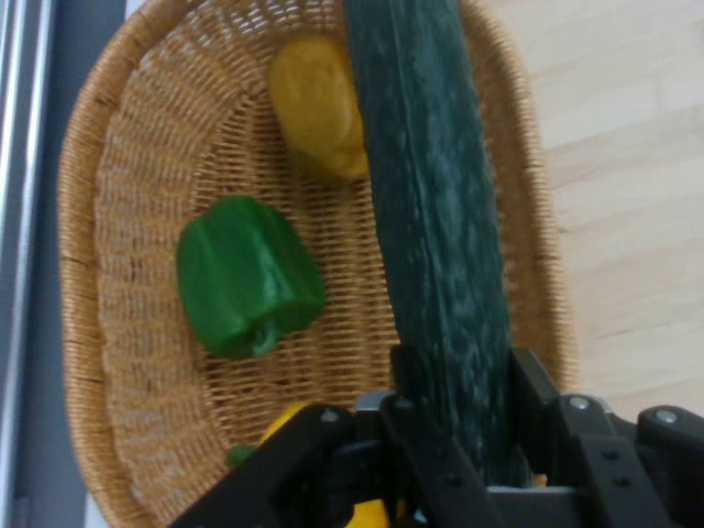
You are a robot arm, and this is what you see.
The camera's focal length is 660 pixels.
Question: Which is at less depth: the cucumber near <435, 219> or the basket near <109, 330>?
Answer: the cucumber

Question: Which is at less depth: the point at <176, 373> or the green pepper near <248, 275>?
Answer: the green pepper near <248, 275>

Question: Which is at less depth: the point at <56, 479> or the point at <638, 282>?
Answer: the point at <638, 282>

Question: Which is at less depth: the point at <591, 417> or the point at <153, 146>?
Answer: the point at <591, 417>

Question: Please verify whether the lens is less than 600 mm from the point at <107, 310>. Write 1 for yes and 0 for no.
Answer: 1

